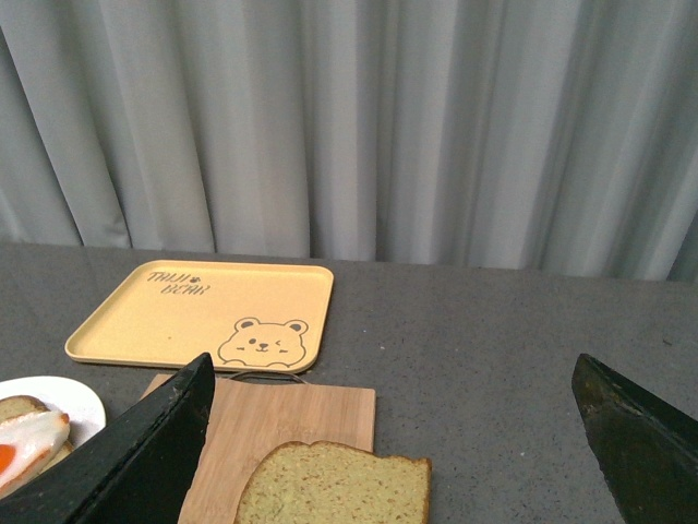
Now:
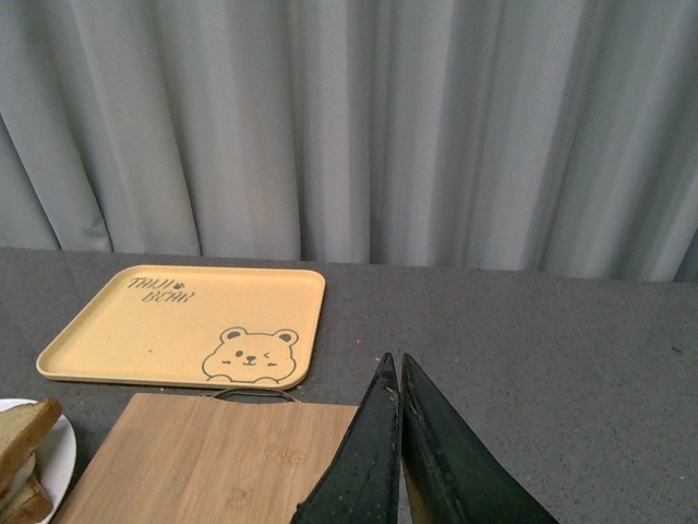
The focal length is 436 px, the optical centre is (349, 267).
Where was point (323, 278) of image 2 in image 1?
[331, 274]
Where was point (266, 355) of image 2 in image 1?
[278, 343]
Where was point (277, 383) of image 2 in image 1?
[288, 368]
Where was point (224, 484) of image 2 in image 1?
[240, 454]
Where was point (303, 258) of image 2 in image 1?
[312, 255]
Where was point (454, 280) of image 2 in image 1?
[456, 276]
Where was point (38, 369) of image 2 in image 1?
[67, 352]
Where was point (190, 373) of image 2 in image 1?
hidden
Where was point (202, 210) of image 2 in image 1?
[217, 208]
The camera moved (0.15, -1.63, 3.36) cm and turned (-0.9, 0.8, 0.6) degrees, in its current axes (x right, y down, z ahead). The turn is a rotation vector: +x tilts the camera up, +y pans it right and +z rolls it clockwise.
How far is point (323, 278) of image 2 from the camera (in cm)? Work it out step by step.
Same point in image 1: (331, 274)
Lens distortion: small
Without the rotation = (331, 274) rotated by (0.9, -0.8, -0.6) degrees = (325, 267)
Disparity in y = 267 − 278 = -11 px
Pixels from centre = 267 − 267 = 0 px
Depth = (focal length × move down − pixels from centre × move ahead) ÷ disparity = (436 × (-1.63) − 0 × 3.36) ÷ (-11) = (-710.68 − 0) ÷ (-11) = -710.68 ÷ (-11) = 64.6 cm
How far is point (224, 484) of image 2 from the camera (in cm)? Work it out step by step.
Same point in image 1: (240, 454)
Lens distortion: small
Without the rotation = (240, 454) rotated by (0.9, -0.8, -0.6) degrees = (236, 448)
Disparity in y = 448 − 484 = -36 px
Pixels from centre = 448 − 267 = 181 px
Depth = (focal length × move down − pixels from centre × move ahead) ÷ disparity = (436 × (-1.63) − 181 × 3.36) ÷ (-36) = (-710.68 − 608.16) ÷ (-36) = -1318.84 ÷ (-36) = 36.6 cm
